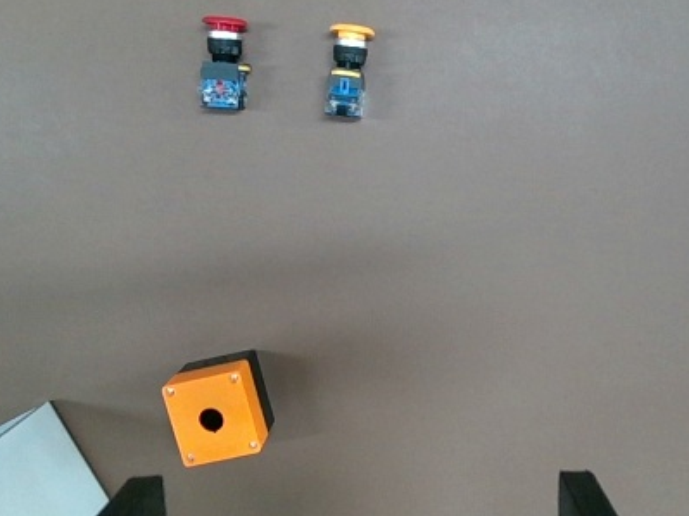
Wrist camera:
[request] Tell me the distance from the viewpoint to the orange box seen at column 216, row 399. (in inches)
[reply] 23.1 in
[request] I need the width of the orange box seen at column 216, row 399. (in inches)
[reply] 3.4 in
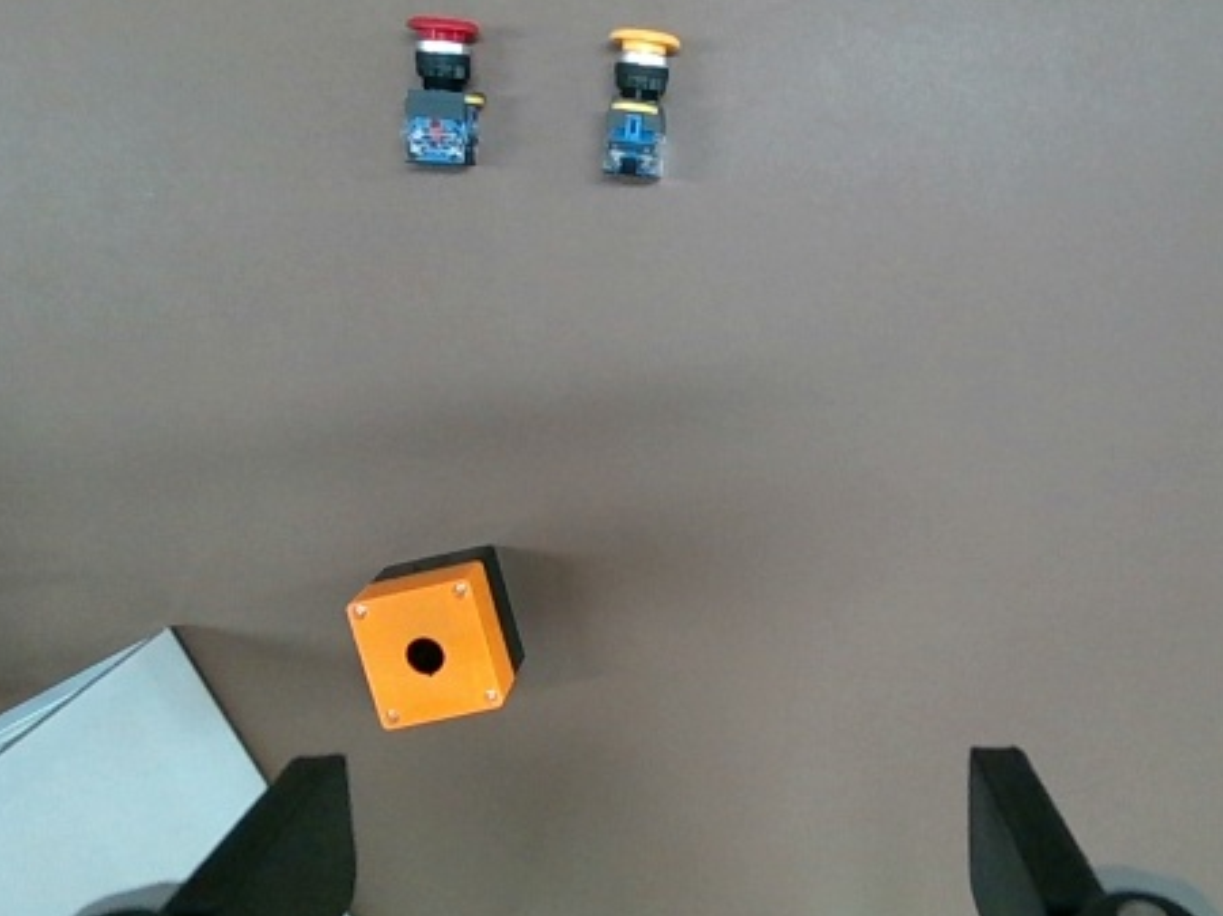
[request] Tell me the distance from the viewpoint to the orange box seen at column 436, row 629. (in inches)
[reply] 23.1 in
